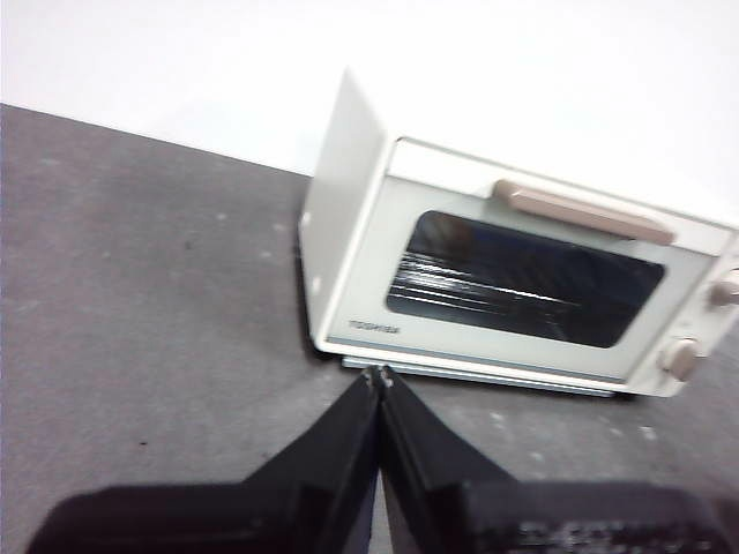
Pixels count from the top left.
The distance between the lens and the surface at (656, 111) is 31.4 in.
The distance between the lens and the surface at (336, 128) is 18.4 in.
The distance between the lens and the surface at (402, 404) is 4.2 in.
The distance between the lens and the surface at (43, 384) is 12.8 in.
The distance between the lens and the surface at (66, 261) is 17.1 in.
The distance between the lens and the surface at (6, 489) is 10.5 in.
